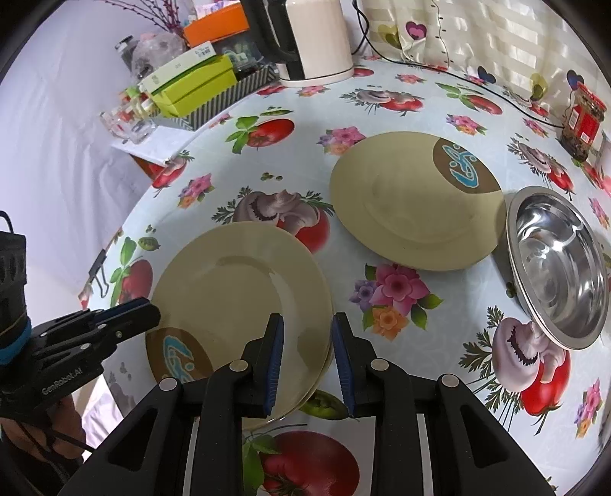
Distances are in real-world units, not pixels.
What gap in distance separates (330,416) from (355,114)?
12.51 inches

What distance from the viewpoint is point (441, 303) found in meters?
0.137

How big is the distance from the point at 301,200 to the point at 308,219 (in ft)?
0.076

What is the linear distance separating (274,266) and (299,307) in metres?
0.034

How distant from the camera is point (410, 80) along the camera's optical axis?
29.4cm

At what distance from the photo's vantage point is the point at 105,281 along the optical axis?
23.6 cm

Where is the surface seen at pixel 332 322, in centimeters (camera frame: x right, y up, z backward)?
(1.4, -3.2, -11.8)

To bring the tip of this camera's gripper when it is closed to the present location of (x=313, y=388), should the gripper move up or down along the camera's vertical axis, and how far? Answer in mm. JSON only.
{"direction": "down", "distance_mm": 33}

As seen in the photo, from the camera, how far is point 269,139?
26.7cm

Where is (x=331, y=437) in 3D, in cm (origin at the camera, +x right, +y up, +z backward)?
(1.6, -11.1, -11.6)

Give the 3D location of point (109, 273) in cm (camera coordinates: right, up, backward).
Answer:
(-26.9, -1.9, -24.1)

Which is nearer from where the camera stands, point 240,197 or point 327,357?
point 327,357

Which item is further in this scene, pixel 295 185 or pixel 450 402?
pixel 295 185

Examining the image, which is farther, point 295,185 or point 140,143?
point 140,143

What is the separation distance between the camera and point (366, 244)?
0.492 ft

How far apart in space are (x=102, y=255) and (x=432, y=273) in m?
0.424

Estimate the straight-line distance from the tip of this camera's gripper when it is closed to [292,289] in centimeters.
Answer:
2.7

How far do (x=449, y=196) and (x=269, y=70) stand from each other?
460mm

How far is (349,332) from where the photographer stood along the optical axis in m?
0.101

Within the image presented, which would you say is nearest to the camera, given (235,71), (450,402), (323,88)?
(450,402)

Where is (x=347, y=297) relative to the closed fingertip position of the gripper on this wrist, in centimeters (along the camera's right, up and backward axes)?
(2.8, 1.1, -2.7)

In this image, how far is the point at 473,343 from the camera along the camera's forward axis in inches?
4.67

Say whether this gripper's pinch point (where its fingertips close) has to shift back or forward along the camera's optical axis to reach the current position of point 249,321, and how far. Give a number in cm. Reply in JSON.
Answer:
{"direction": "forward", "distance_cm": 2.3}

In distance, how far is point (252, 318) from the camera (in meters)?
0.152

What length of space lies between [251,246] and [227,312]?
51mm

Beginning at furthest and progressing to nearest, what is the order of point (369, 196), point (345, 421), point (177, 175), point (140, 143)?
point (140, 143) → point (177, 175) → point (369, 196) → point (345, 421)

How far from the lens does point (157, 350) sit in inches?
5.70
